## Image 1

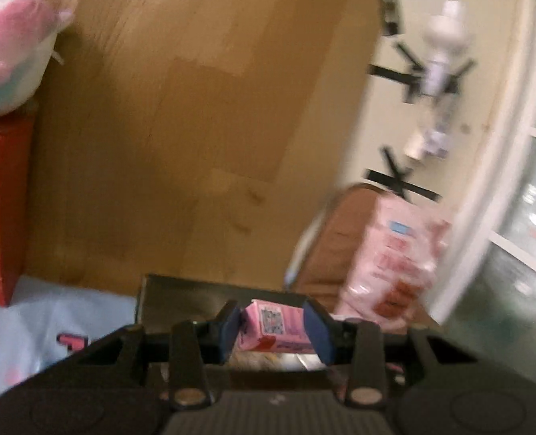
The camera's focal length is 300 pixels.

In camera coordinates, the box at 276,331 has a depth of 13.1 centimetres.
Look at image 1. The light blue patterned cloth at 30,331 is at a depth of 21.3 centimetres.
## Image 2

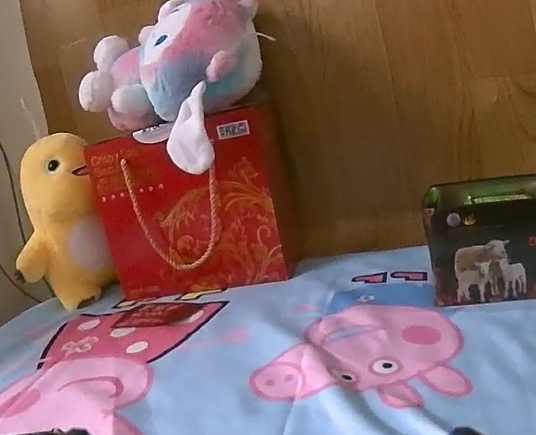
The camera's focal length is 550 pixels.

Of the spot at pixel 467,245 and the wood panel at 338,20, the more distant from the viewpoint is the wood panel at 338,20.
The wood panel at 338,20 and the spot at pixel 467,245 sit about 32.1 centimetres from each other.
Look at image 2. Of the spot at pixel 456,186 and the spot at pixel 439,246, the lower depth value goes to the spot at pixel 439,246.
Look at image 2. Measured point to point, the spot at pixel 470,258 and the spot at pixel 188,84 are 30.7 centimetres apart.
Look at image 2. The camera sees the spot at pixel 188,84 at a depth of 52.6 centimetres.
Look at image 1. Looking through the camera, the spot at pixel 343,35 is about 33.8 centimetres away.
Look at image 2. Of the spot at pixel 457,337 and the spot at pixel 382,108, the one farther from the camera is the spot at pixel 382,108.
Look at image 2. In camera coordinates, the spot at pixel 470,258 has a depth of 40.6 centimetres.
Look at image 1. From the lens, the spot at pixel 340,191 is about 45.6 centimetres away.
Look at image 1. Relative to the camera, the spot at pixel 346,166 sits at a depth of 44.3 centimetres.
